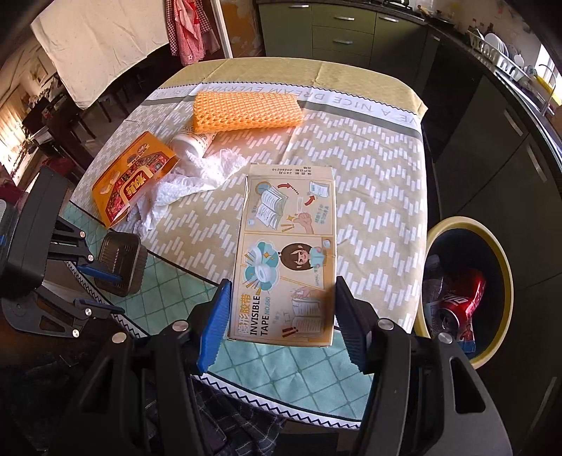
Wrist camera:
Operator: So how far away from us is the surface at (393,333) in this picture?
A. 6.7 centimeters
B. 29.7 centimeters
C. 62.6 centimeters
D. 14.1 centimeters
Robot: A
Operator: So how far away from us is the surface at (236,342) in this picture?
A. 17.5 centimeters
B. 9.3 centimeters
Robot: A
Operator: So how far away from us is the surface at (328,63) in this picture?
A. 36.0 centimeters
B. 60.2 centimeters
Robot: A
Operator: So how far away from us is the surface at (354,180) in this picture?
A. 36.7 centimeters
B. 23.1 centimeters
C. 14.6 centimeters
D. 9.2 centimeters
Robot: B
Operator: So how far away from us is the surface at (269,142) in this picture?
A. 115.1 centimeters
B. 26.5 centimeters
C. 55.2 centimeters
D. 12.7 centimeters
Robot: B
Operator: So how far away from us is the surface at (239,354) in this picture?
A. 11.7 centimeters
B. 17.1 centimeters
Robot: B
